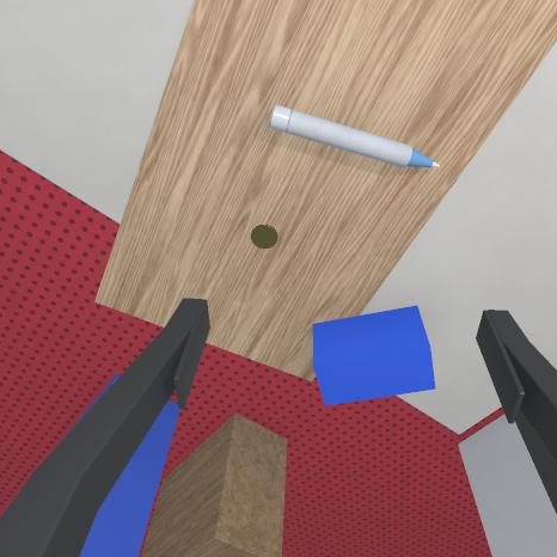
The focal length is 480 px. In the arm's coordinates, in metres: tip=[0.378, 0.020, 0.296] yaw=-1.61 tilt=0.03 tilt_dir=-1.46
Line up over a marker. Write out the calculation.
Marker: at (347, 138)
Spot straight below the gripper: (326, 143)
Gap right in the picture ≈ 0.015 m
Gap up in the picture ≈ 0.006 m
Picture right, in the arm's axes = (cos(yaw), sin(yaw)) = (cos(-1.61), sin(-1.61)) = (-0.039, -0.999)
Picture up, in the arm's axes = (-sin(yaw), cos(yaw)) = (0.999, -0.039)
Move = gap right · picture right + gap up · picture up = 0.015 · (-0.039, -0.999) + 0.006 · (0.999, -0.039) = (0.005, -0.015) m
New position = tip + move = (0.378, 0.020) + (0.005, -0.015) = (0.383, 0.005) m
Distance to move = √(0.005² + (-0.015)²) = 0.016 m
Already lined up (within 0.02 m)? 0.016 < 0.02, so yes
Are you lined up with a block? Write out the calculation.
Block: at (372, 356)
Spot straight below the gripper: (326, 143)
Gap right in the picture ≈ 0.045 m
Gap up in the picture ≈ -0.168 m
Picture right, in the arm's axes = (cos(yaw), sin(yaw)) = (cos(-1.61), sin(-1.61)) = (-0.039, -0.999)
Picture up, in the arm's axes = (-sin(yaw), cos(yaw)) = (0.999, -0.039)
Move = gap right · picture right + gap up · picture up = 0.045 · (-0.039, -0.999) + (-0.168) · (0.999, -0.039) = (-0.170, -0.038) m
New position = tip + move = (0.378, 0.020) + (-0.170, -0.038) = (0.208, -0.018) m
Distance to move = √((-0.170)² + (-0.038)²) = 0.174 m
Lined up (within 0.02 m)? 0.174 ≥ 0.02, so no
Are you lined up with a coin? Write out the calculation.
Coin: at (264, 236)
Spot straight below the gripper: (326, 143)
Gap right in the picture ≈ -0.048 m
Gap up in the picture ≈ -0.085 m
Picture right, in the arm's axes = (cos(yaw), sin(yaw)) = (cos(-1.61), sin(-1.61)) = (-0.039, -0.999)
Picture up, in the arm's axes = (-sin(yaw), cos(yaw)) = (0.999, -0.039)
Move = gap right · picture right + gap up · picture up = -0.048 · (-0.039, -0.999) + (-0.085) · (0.999, -0.039) = (-0.083, 0.051) m
New position = tip + move = (0.378, 0.020) + (-0.083, 0.051) = (0.295, 0.071) m
Distance to move = √((-0.083)² + 0.051²) = 0.097 m
Lined up (within 0.02 m)? 0.097 ≥ 0.02, so no
